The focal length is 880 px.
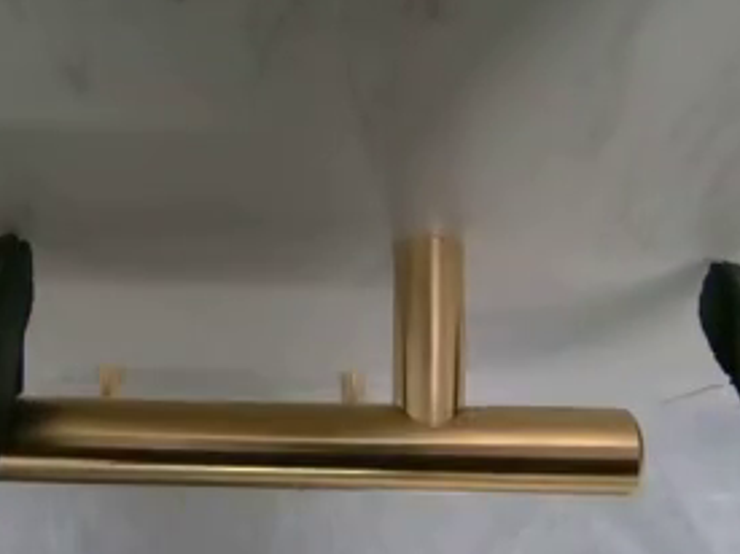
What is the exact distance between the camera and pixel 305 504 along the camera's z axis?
1.644 feet

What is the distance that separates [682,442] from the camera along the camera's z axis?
0.519 meters

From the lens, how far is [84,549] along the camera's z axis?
0.492m

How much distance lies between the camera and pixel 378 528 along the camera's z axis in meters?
0.500

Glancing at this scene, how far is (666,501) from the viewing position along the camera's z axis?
1.678 ft

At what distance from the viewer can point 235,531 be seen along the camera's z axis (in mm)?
497
